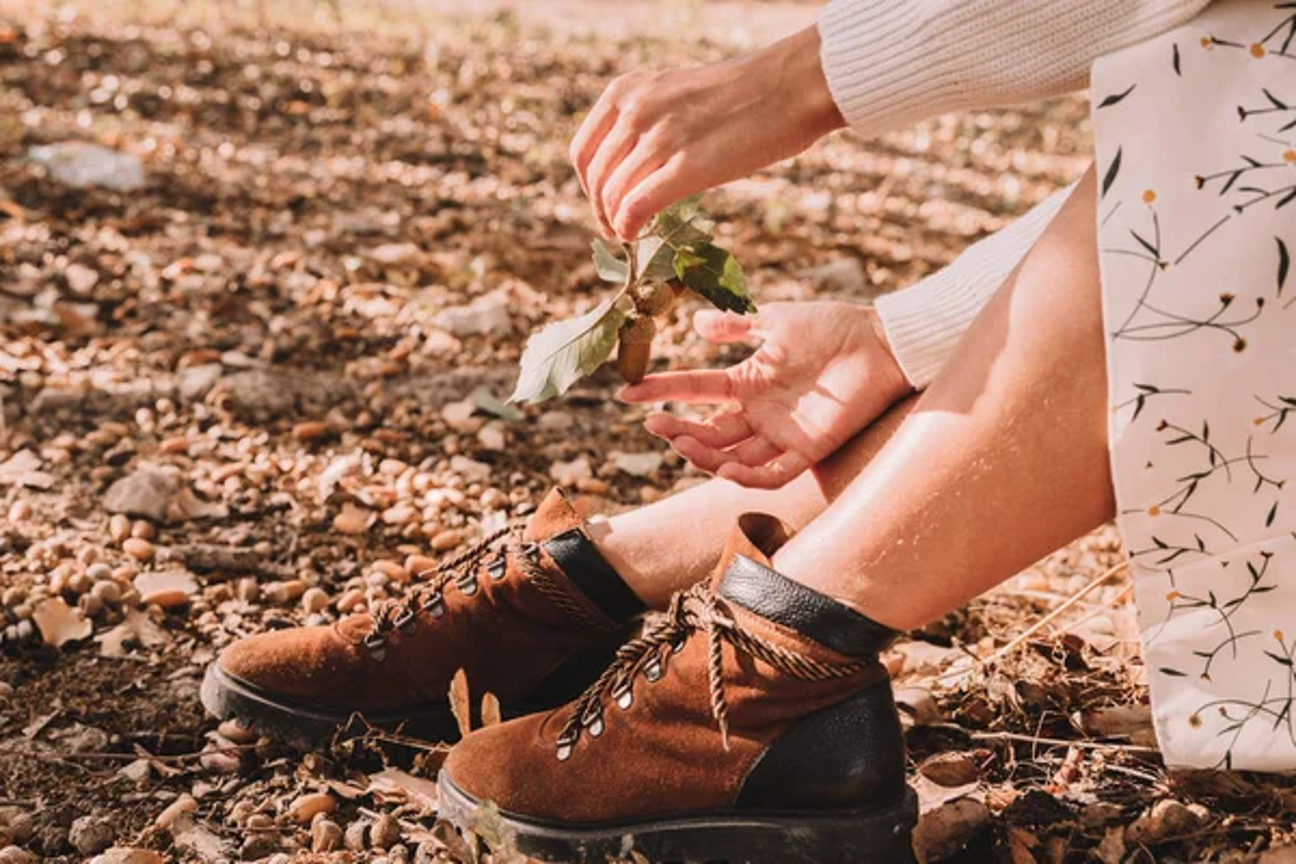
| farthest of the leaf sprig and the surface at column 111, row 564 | The surface at column 111, row 564 |
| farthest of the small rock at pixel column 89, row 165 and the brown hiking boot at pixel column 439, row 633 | The small rock |
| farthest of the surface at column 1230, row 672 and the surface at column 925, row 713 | The surface at column 925, row 713 |
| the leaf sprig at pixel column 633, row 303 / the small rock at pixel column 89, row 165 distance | 1.11m |
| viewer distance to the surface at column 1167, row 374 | 0.98m |
